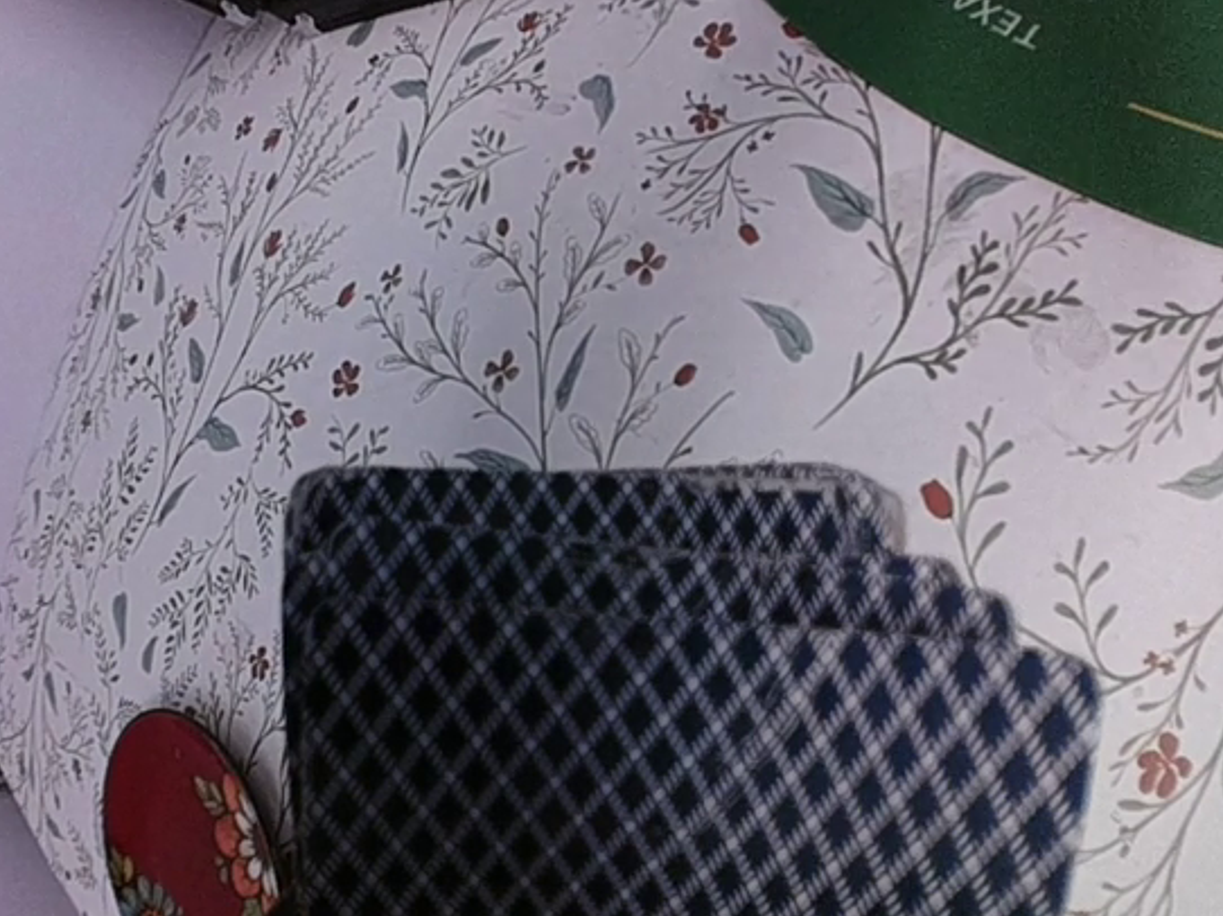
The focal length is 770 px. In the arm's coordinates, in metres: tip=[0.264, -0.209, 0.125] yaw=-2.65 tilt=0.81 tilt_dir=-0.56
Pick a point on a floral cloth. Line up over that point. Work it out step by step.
Floral cloth: pixel (583, 219)
Going straight down, the gripper lands at: (583, 834)
Offset right in the picture ≈ -0.062 m
Offset up in the picture ≈ 0.168 m
Picture right, in the arm's axes = (cos(yaw), sin(yaw)) = (cos(-2.65), sin(-2.65)) = (-0.882, -0.472)
Picture up, in the arm's axes = (-sin(yaw), cos(yaw)) = (0.472, -0.882)
Move = offset right × picture right + offset up × picture up = -0.062 × (-0.882, -0.472) + 0.168 × (0.472, -0.882) = (0.134, -0.119) m
Goal = tip + move = (0.264, -0.209) + (0.134, -0.119) = (0.398, -0.328) m
Distance to move = √(0.134² + (-0.119)²) = 0.179 m
Lined up to begin with (within 0.02 m)? 0.179 ≥ 0.02, so no
